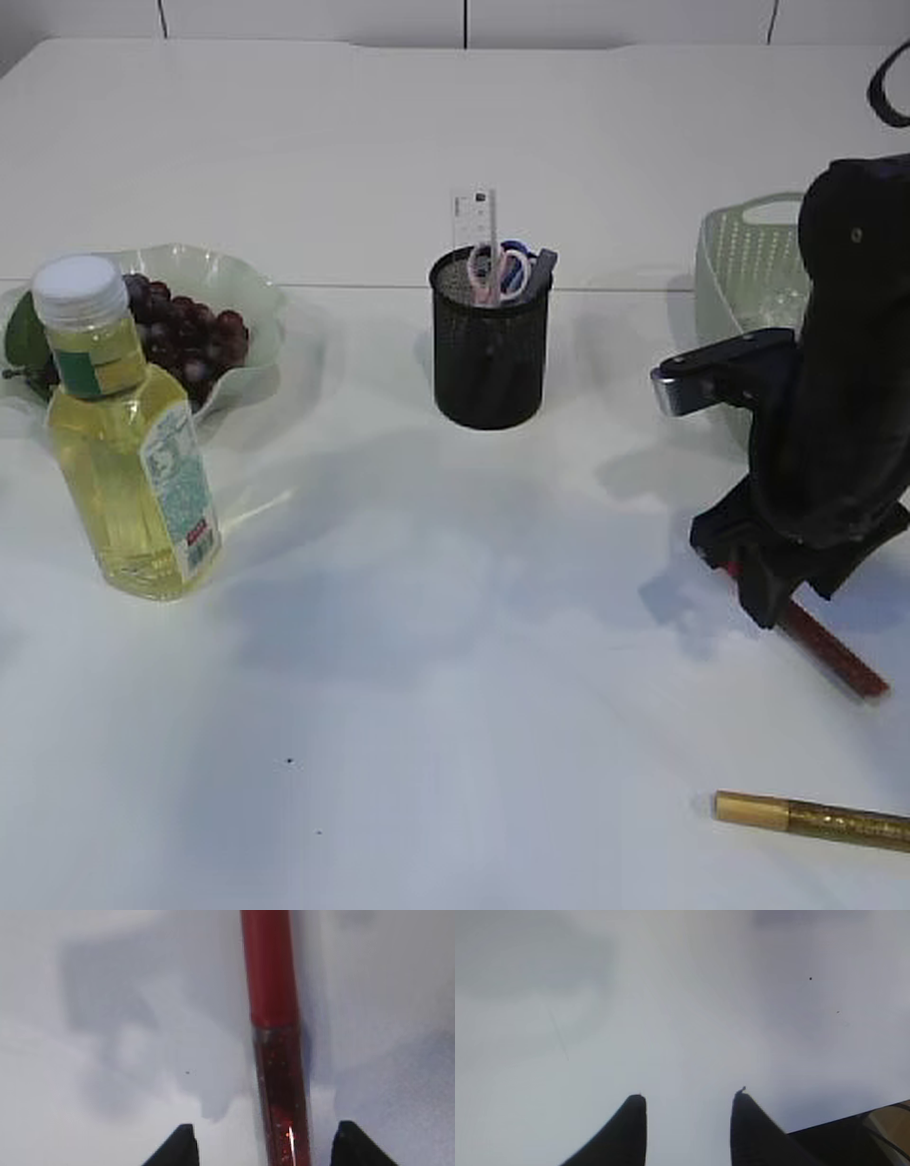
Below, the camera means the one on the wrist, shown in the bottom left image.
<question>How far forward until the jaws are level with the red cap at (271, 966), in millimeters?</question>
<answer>7</answer>
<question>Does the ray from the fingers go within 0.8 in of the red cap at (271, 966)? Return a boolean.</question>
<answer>false</answer>
